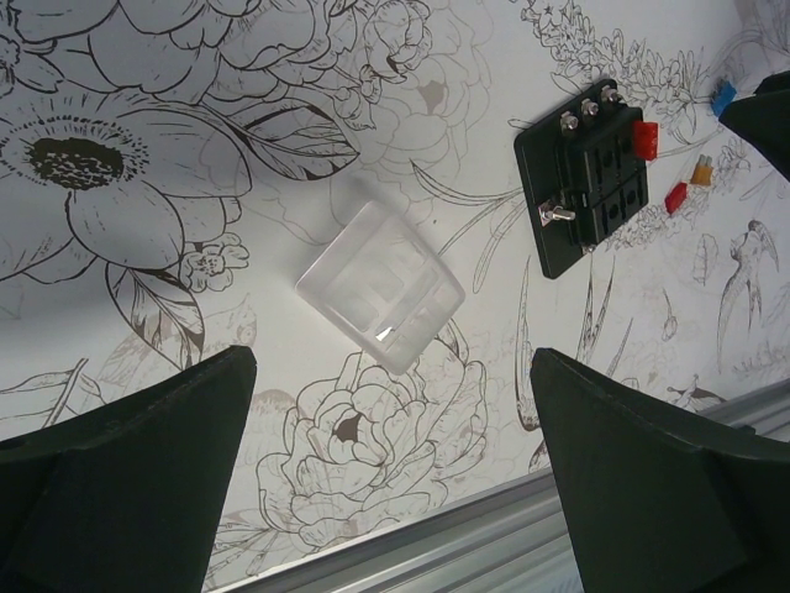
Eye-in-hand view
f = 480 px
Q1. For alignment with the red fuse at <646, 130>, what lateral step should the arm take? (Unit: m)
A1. right: 0.129

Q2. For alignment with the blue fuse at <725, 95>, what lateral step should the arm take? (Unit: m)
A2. right: 0.217

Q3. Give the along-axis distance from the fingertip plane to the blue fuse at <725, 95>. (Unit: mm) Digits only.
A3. 213

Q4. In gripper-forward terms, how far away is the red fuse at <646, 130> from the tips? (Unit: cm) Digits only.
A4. 13.1

